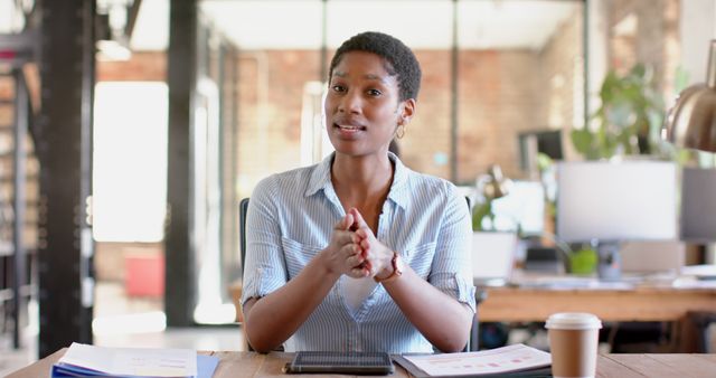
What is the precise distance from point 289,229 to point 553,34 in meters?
6.74

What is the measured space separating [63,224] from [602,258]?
2446 millimetres

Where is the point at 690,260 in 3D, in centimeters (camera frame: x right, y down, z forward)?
(169, 36, 494)

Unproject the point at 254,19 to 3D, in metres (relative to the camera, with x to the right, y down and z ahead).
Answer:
(-0.87, -1.42, 8.16)

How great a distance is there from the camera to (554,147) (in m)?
6.46

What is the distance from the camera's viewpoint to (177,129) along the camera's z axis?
763cm

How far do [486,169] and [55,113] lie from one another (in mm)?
4750

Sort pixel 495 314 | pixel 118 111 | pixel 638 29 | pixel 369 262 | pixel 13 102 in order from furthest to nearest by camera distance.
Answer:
pixel 118 111
pixel 638 29
pixel 13 102
pixel 495 314
pixel 369 262

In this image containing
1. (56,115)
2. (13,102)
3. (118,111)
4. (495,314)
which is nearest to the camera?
(495,314)

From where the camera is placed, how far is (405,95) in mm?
2082

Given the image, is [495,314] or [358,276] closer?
[358,276]

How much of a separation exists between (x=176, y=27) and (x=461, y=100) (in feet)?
8.13

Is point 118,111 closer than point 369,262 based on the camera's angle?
No

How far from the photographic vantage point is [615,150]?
20.4 ft

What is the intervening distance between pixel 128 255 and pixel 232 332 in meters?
4.64

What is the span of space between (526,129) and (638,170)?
4.47 m

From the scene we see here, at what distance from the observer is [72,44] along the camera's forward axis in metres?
4.51

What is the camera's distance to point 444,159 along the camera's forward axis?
8312mm

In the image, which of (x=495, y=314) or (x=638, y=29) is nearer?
(x=495, y=314)

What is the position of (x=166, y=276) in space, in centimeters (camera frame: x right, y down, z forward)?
(-152, 70, 772)

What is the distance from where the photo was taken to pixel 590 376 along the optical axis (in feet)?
5.03

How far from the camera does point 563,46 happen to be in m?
8.36

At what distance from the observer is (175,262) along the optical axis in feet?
25.3
